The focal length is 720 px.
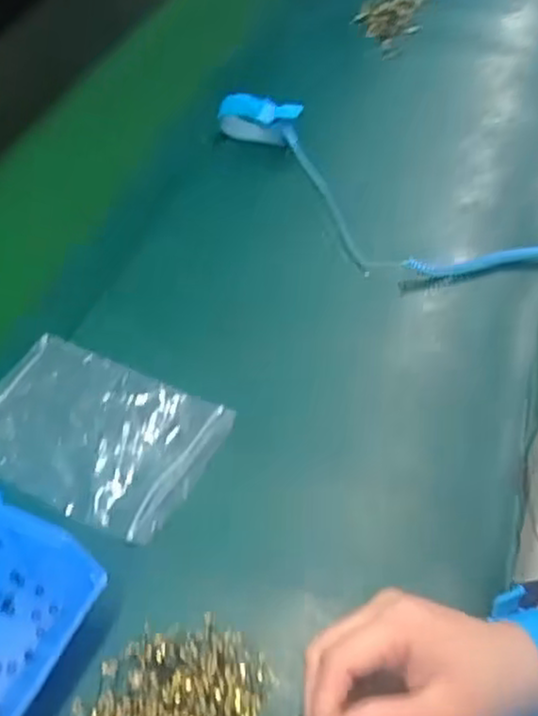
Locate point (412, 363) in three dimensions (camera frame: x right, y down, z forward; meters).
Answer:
(0.108, 0.004, 0.540)

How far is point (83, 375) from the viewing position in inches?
18.41

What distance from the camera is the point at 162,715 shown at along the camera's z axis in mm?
333

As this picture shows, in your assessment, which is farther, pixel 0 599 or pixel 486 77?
pixel 486 77

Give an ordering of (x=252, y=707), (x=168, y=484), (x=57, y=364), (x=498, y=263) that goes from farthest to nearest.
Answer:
(x=498, y=263)
(x=57, y=364)
(x=168, y=484)
(x=252, y=707)

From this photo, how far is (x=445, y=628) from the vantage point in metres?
0.308

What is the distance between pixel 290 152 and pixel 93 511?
1.143 feet

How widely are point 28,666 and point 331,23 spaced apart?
0.687m

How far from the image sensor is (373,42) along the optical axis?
745 mm

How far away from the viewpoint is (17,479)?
1.396 feet

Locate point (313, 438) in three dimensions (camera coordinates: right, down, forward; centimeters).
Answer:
(3.4, 6.2, 54.7)

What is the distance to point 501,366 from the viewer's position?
0.529 m

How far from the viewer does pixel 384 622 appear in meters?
0.305

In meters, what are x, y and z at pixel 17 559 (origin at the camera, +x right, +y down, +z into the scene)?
(-0.135, 0.109, 0.391)

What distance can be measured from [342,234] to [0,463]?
0.303 metres

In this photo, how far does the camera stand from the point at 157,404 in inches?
18.04

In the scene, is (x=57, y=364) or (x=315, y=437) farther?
(x=315, y=437)

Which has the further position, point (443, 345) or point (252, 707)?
point (443, 345)

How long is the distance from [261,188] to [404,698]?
0.432m

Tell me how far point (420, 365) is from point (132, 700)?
312mm

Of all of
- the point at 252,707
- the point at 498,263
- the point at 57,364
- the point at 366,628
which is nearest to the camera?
the point at 366,628

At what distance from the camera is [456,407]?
0.536 metres

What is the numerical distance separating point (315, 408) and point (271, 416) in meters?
0.034
